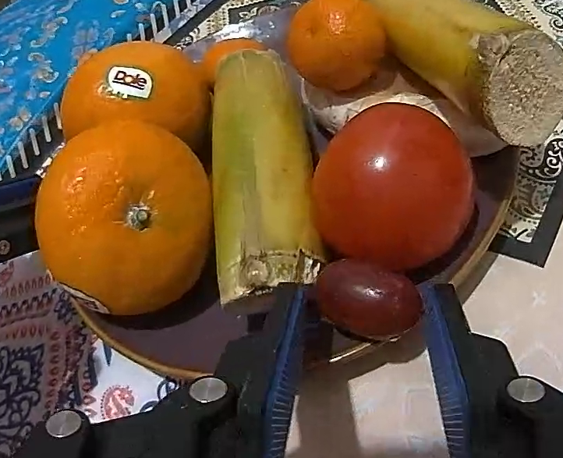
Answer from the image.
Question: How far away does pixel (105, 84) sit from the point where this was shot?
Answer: roughly 172 millimeters

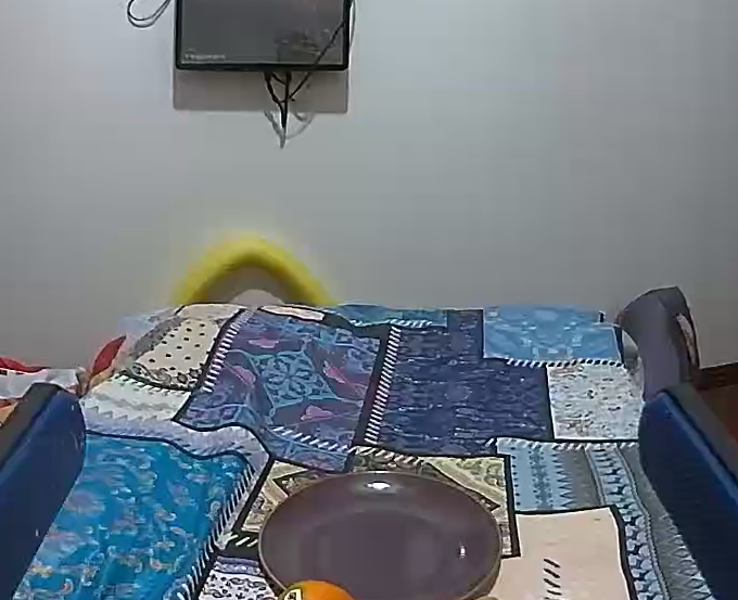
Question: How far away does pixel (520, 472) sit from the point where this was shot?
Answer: roughly 666 millimeters

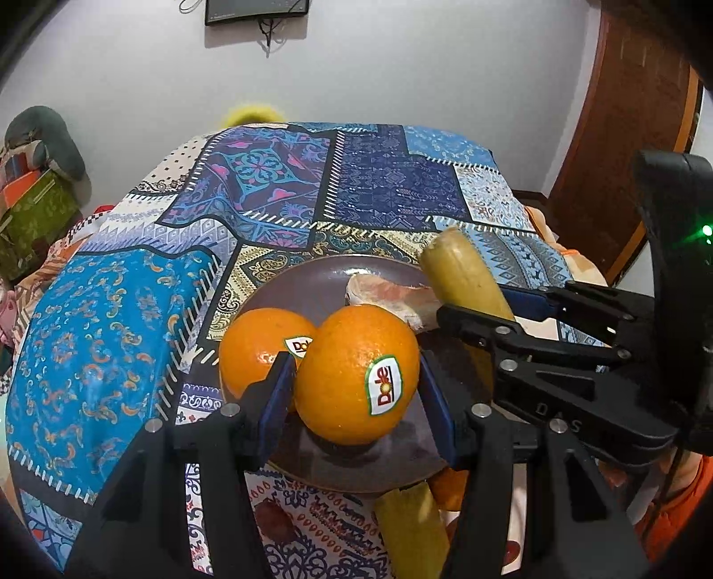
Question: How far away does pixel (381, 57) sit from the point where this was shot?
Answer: roughly 881 millimeters

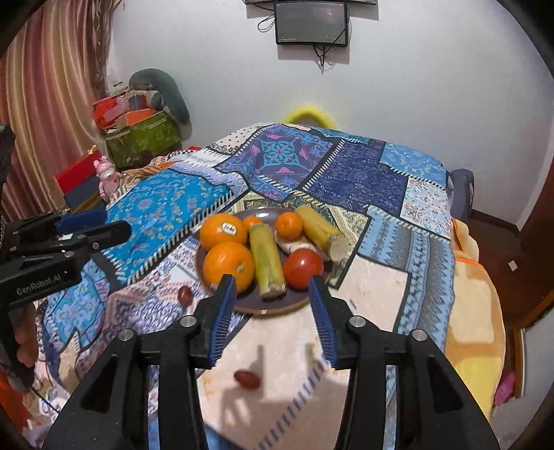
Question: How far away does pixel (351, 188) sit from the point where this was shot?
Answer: roughly 425 millimeters

